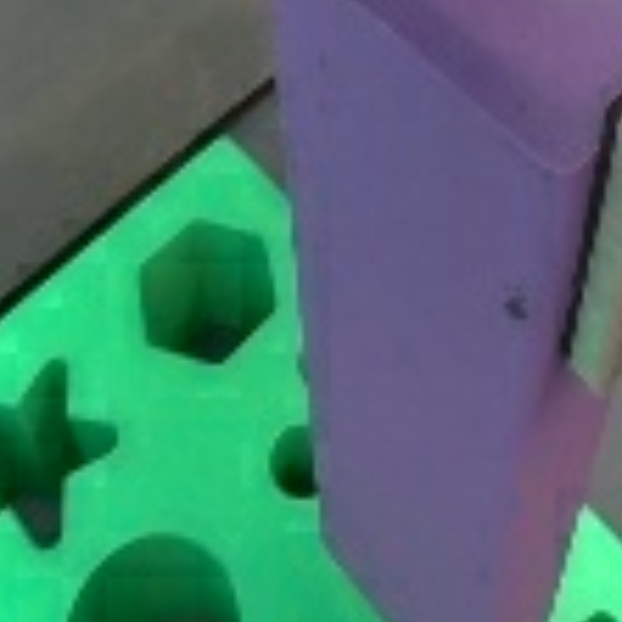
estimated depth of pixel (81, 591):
27.7 cm
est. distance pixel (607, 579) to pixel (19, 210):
27.0 cm
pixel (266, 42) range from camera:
44.8 cm
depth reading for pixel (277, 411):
30.4 cm
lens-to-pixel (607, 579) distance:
26.7 cm
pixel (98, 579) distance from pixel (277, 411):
7.1 cm
